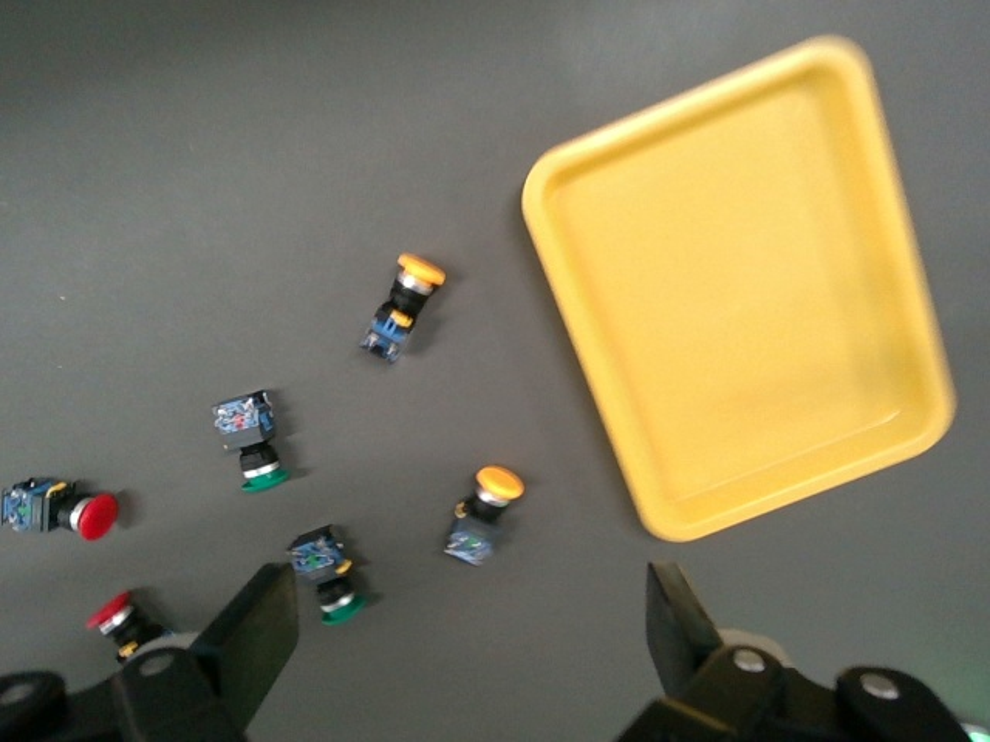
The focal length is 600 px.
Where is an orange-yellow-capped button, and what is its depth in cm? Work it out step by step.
Pixel: (497, 479)
Edges: (479, 472), (522, 493)
Size in pixels = sqrt((522 - 479)^2 + (493 - 472)^2) = 48 px
True size: about 4.0 cm
Distance from the camera = focal length * true size / size in pixels = 600 * 4.0 / 48 = 50.0 cm
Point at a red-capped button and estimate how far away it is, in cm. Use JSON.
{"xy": [98, 517], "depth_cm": 50.2}
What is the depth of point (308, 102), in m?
0.455
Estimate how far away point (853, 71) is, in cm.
42.8
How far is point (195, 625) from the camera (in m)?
0.551
